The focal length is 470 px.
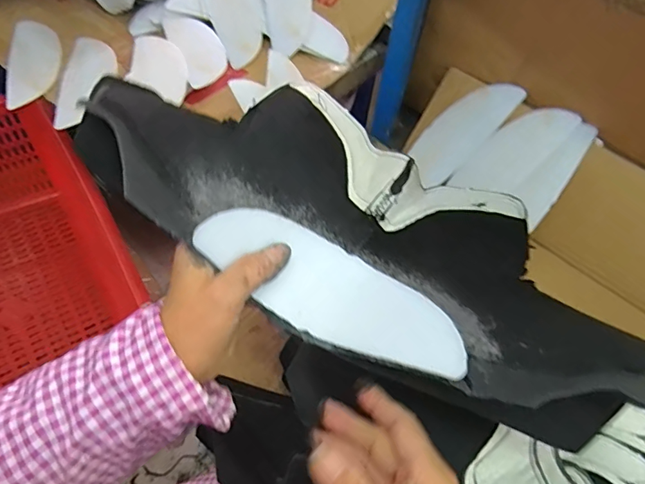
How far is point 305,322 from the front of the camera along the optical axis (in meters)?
0.313

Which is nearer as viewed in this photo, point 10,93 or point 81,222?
point 10,93

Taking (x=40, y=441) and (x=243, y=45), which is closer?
(x=40, y=441)

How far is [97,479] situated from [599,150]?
1.879 feet

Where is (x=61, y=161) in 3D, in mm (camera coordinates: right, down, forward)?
(-532, -163, 951)

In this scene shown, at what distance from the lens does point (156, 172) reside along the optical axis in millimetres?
280

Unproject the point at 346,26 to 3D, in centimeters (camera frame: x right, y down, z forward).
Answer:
(3.5, -32.3, 70.7)

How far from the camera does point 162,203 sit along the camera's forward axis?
0.283 m

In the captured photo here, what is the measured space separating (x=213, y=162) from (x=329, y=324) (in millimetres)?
131

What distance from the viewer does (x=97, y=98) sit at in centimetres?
28.6

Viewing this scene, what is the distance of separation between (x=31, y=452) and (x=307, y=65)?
558 mm

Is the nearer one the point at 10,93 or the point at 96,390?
the point at 96,390

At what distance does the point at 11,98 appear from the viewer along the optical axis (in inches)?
22.60

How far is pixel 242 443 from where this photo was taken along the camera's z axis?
0.456 metres

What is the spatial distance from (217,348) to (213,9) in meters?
0.578

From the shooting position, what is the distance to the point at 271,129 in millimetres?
350

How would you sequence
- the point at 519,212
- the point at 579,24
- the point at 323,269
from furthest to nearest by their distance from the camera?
the point at 579,24 > the point at 519,212 > the point at 323,269

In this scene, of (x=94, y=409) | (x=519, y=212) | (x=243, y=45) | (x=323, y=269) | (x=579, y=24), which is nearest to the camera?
(x=94, y=409)

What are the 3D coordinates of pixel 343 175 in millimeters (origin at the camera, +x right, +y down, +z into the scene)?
(16, -52, 368)

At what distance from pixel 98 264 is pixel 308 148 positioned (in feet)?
2.636

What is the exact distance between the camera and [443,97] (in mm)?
612

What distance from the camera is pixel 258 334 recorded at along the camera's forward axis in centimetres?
50.7

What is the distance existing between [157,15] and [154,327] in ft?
1.847
